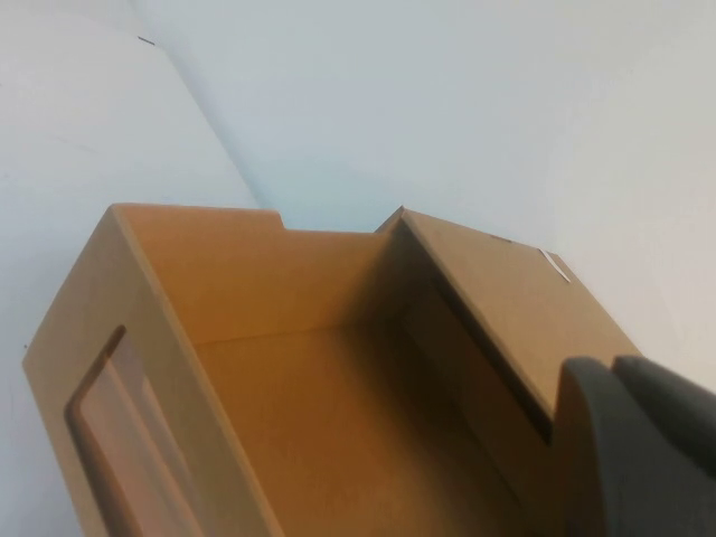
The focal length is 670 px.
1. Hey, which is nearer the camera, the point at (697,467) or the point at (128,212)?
the point at (697,467)
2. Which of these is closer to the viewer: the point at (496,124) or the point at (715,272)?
the point at (715,272)
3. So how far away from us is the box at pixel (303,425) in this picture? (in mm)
approx. 451 millimeters
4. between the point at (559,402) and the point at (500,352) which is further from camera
the point at (500,352)
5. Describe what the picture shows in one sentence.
An open brown cardboard box with a cutout in its side sits on a plain pale surface, with part of a dark gripper visible at the lower right.
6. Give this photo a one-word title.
Box
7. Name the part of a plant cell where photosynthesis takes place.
The chloroplast
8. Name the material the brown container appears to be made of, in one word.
Cardboard
